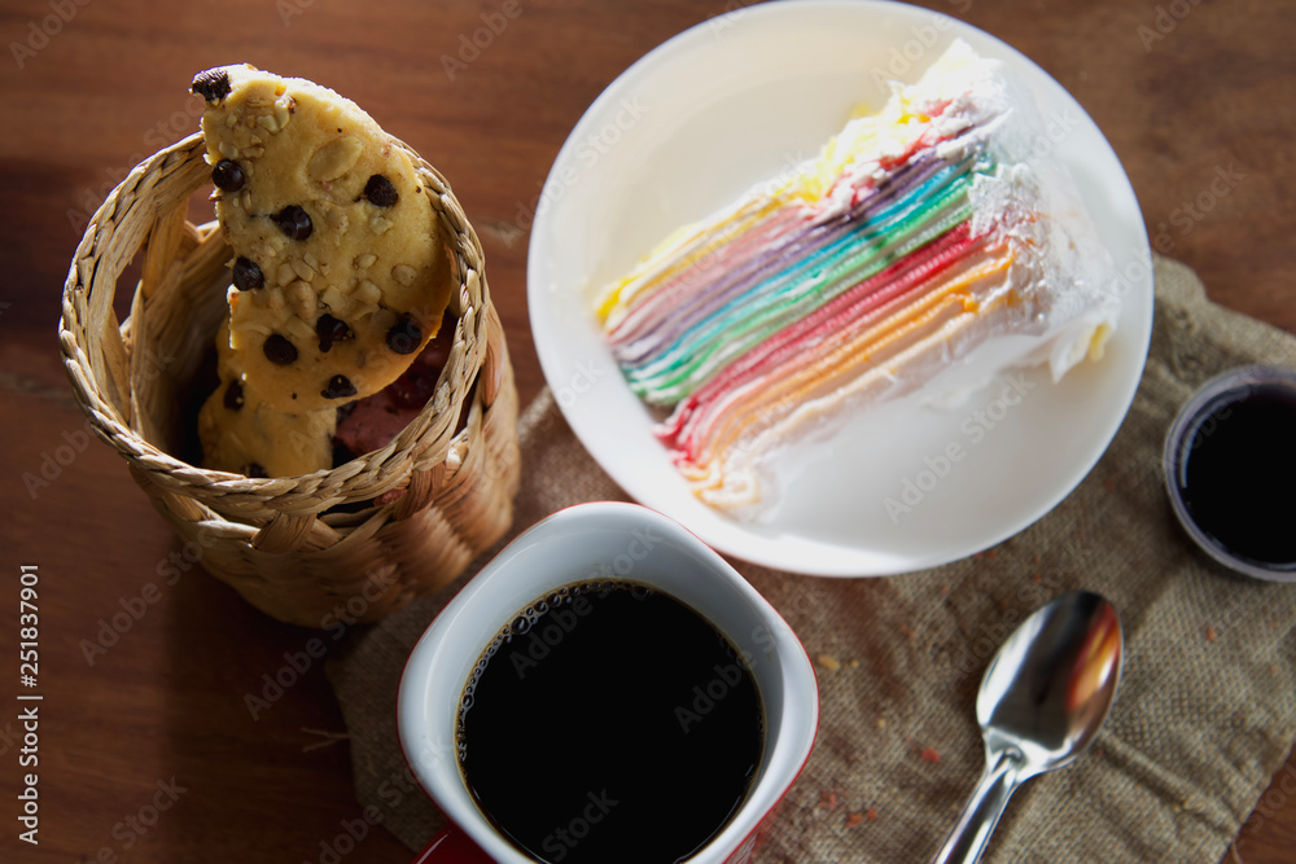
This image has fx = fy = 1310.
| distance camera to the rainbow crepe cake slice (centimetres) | 34.8 |
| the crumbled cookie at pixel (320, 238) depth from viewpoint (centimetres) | 26.5 |
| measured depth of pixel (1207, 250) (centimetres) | 36.9 |
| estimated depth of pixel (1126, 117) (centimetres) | 37.7 |
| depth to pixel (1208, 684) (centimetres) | 33.2 |
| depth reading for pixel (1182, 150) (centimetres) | 37.3 |
